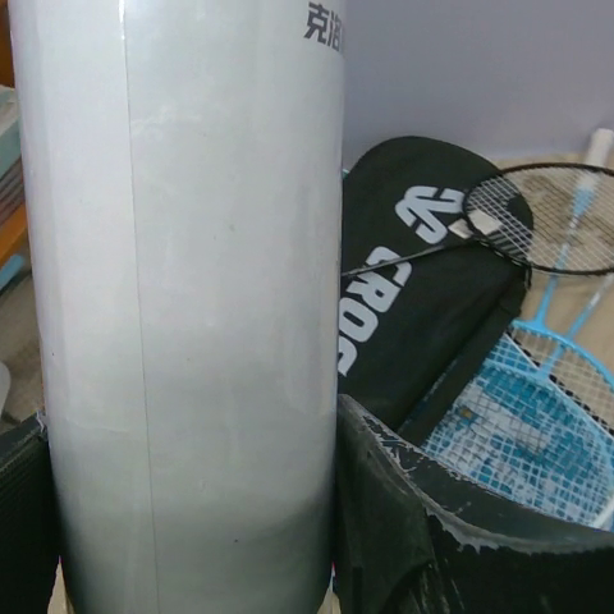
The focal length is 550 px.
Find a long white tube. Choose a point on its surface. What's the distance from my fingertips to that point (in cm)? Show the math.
Where the fingertips would meet: pixel (214, 405), depth ≈ 14.8 cm
Long white tube: pixel (181, 90), depth ≈ 7.9 cm
Ahead = object depth - fingertip depth = 7.9 - 14.8 = -6.9 cm
Right of the fingertips ≈ -0.1 cm
Down from the fingertips ≈ -5.7 cm
Total distance = √(ahead² + right² + down²) = √((-6.9)² + (-0.1)² + (-5.7)²) = 9.0 cm
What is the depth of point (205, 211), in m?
0.083
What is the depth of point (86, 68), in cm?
8.0
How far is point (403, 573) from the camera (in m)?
0.083
